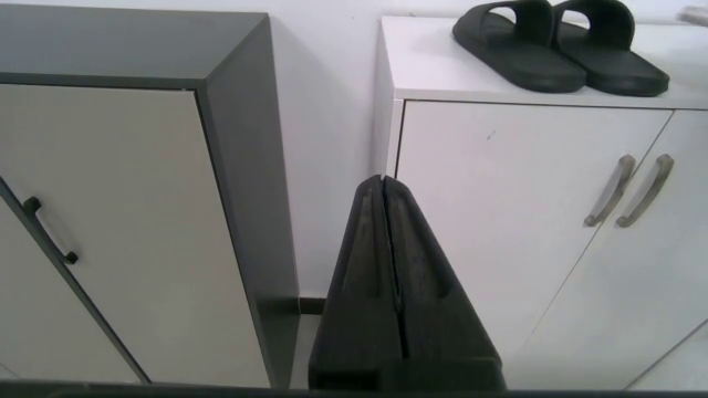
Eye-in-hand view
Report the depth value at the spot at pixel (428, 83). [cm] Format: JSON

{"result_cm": 33.4}

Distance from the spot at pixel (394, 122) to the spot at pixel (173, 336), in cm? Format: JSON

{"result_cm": 52.9}

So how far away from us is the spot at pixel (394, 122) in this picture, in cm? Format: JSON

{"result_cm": 34.5}

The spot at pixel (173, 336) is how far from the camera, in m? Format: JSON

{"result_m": 0.611}

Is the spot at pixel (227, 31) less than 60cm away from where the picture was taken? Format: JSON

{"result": true}

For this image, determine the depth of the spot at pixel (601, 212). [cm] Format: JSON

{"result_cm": 40.5}

